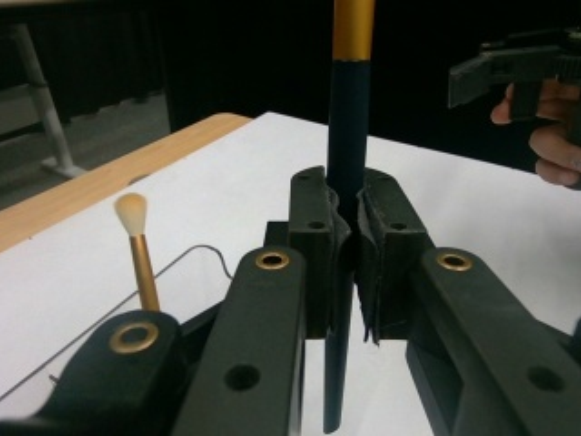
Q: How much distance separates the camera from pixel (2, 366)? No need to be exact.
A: Approximately 26 cm
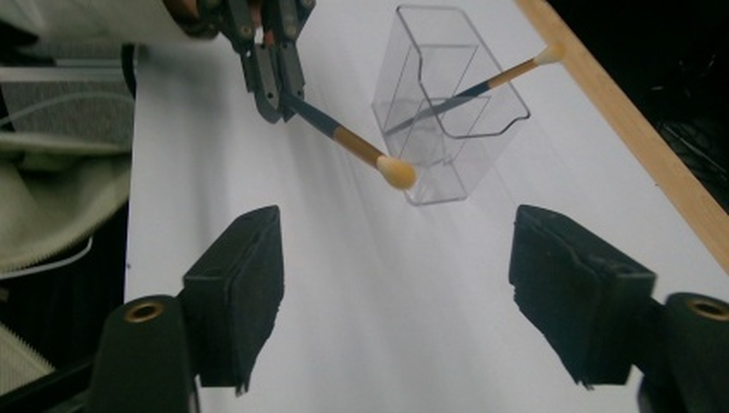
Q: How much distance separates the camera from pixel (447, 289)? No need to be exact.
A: Approximately 28 cm
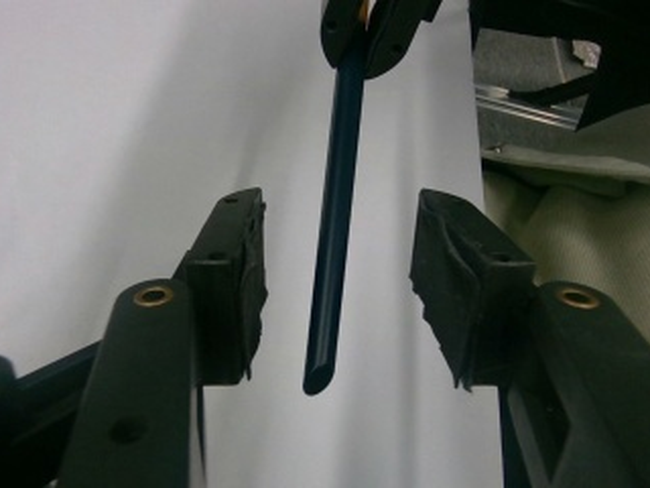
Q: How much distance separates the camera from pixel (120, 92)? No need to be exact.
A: Approximately 24 cm
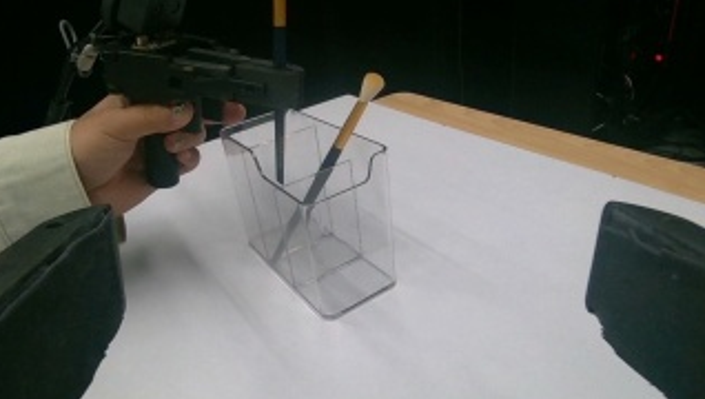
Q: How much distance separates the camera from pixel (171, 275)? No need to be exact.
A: Approximately 37 cm
